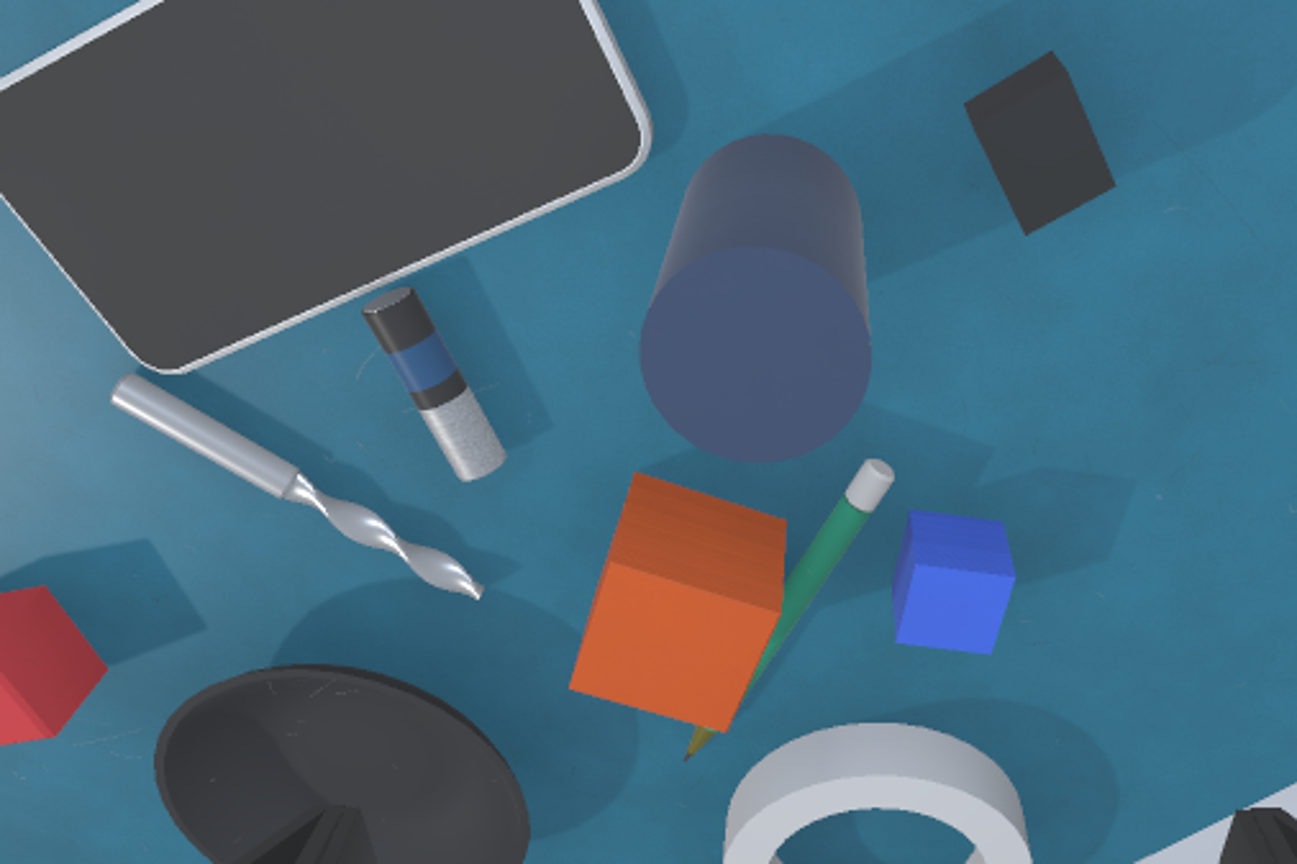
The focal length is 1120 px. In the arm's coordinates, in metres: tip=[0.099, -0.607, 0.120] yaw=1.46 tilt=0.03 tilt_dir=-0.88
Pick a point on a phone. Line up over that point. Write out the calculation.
Phone: pixel (301, 144)
Where the gripper would land: (810, 359)
Offset right in the image ≈ -0.117 m
Offset up in the image ≈ 0.020 m
Image right, in the arm's axes = (cos(yaw), sin(yaw)) = (cos(1.46), sin(1.46)) = (0.111, 0.994)
Image up, in the arm's axes = (-sin(yaw), cos(yaw)) = (-0.994, 0.111)
Move = offset right × image right + offset up × image up = -0.117 × (0.111, 0.994) + 0.020 × (-0.994, 0.111) = (-0.033, -0.114) m
Goal = tip + move = (0.099, -0.607) + (-0.033, -0.114) = (0.066, -0.721) m
Length of the move = √((-0.033)² + (-0.114)²) = 0.119 m
Already lined up (within 0.02 m)? 0.119 ≥ 0.02, so no
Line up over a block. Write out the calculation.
Block: pixel (1039, 142)
Where the gripper would land: (810, 359)
Offset right in the image ≈ 0.047 m
Offset up in the image ≈ 0.025 m
Image right, in the arm's axes = (cos(yaw), sin(yaw)) = (cos(1.46), sin(1.46)) = (0.111, 0.994)
Image up, in the arm's axes = (-sin(yaw), cos(yaw)) = (-0.994, 0.111)
Move = offset right × image right + offset up × image up = 0.047 × (0.111, 0.994) + 0.025 × (-0.994, 0.111) = (-0.020, 0.049) m
Goal = tip + move = (0.099, -0.607) + (-0.020, 0.049) = (0.079, -0.558) m
Length of the move = √((-0.020)² + 0.049²) = 0.053 m
Already lined up (within 0.02 m)? 0.053 ≥ 0.02, so no
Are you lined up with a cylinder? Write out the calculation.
Cylinder: pixel (762, 303)
Where the gripper would land: (810, 359)
Offset right in the image ≈ -0.009 m
Offset up in the image ≈ 0.010 m
Image right, in the arm's axes = (cos(yaw), sin(yaw)) = (cos(1.46), sin(1.46)) = (0.111, 0.994)
Image up, in the arm's axes = (-sin(yaw), cos(yaw)) = (-0.994, 0.111)
Move = offset right × image right + offset up × image up = -0.009 × (0.111, 0.994) + 0.010 × (-0.994, 0.111) = (-0.011, -0.008) m
Goal = tip + move = (0.099, -0.607) + (-0.011, -0.008) = (0.088, -0.615) m
Length of the move = √((-0.011)² + (-0.008)²) = 0.014 m
Lined up (within 0.02 m)? 0.014 < 0.02, so yes
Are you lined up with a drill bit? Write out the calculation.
Drill bit: pixel (280, 478)
Where the gripper would land: (810, 359)
Offset right in the image ≈ -0.145 m
Offset up in the image ≈ -0.068 m
Image right, in the arm's axes = (cos(yaw), sin(yaw)) = (cos(1.46), sin(1.46)) = (0.111, 0.994)
Image up, in the arm's axes = (-sin(yaw), cos(yaw)) = (-0.994, 0.111)
Move = offset right × image right + offset up × image up = -0.145 × (0.111, 0.994) + (-0.068) × (-0.994, 0.111) = (0.051, -0.152) m
Goal = tip + move = (0.099, -0.607) + (0.051, -0.152) = (0.150, -0.759) m
Length of the move = √(0.051² + (-0.152)²) = 0.160 m
Lined up (within 0.02 m)? 0.160 ≥ 0.02, so no
